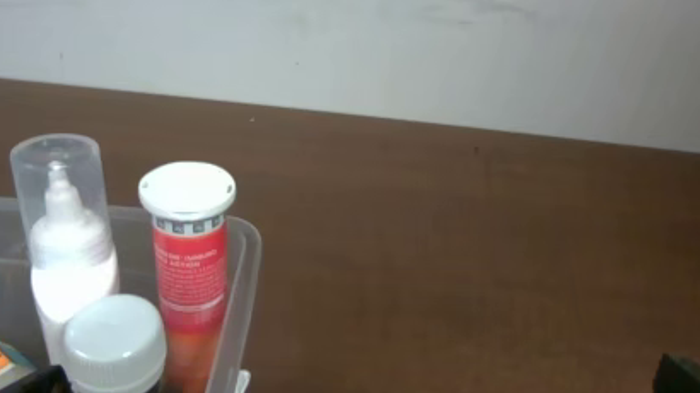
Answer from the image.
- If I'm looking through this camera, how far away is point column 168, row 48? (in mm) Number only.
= 609
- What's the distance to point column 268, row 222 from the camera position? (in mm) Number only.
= 431
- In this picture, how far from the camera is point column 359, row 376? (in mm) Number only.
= 312
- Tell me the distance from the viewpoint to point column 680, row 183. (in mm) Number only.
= 556
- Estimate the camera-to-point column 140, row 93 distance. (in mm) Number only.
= 629
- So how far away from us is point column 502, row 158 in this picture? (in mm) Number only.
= 569
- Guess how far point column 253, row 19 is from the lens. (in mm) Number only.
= 591
